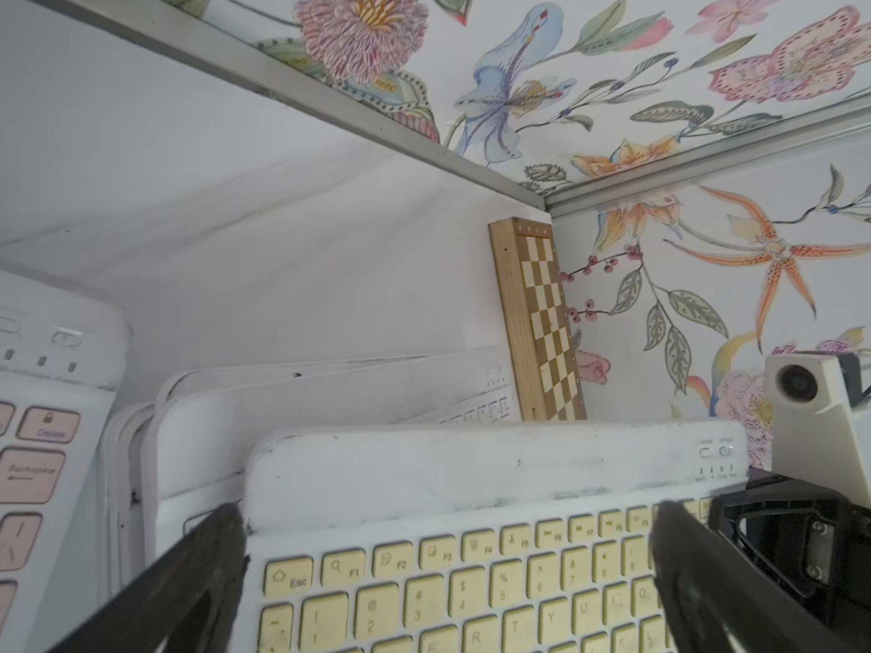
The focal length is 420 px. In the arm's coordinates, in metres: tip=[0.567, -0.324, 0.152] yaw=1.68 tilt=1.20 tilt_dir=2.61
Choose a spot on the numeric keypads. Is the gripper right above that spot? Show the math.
Numeric keypads: at (473, 587)
Where the gripper would land: (320, 516)
Error right in the picture ≈ 0.055 m
Error up in the picture ≈ -0.024 m
Picture right, in the arm's axes = (cos(yaw), sin(yaw)) = (cos(1.68), sin(1.68)) = (-0.109, 0.994)
Picture up, in the arm's axes = (-sin(yaw), cos(yaw)) = (-0.994, -0.109)
Move = error right × picture right + error up × picture up = 0.055 × (-0.109, 0.994) + (-0.024) × (-0.994, -0.109) = (0.018, 0.057) m
Goal = tip + move = (0.567, -0.324) + (0.018, 0.057) = (0.585, -0.267) m
Distance to move = √(0.018² + 0.057²) = 0.060 m
Lined up (within 0.02 m)? 0.060 ≥ 0.02, so no
